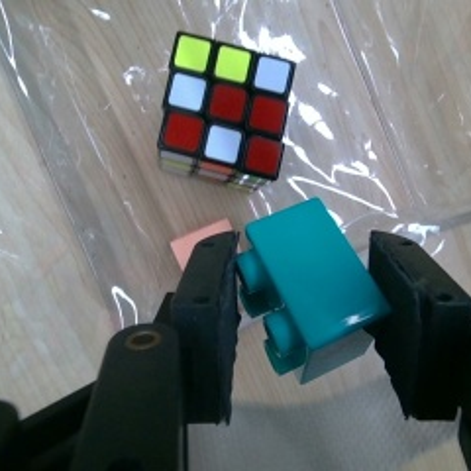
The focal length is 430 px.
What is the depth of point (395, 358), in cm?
8.4
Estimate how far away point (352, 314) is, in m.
0.09
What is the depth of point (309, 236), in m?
0.10
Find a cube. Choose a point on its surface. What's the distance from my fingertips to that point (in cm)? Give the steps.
Where the fingertips would meet: pixel (302, 260), depth ≈ 11.2 cm
Cube: pixel (230, 83), depth ≈ 19.3 cm
Forward = object depth − fingertip depth = 19.3 − 11.2 = 8.1 cm
Right of the fingertips ≈ -2.6 cm
Down from the fingertips ≈ -7.5 cm
Total distance = √(forward² + right² + down²) = √(8.1² + (-2.6)² + (-7.5)²) = 11.3 cm
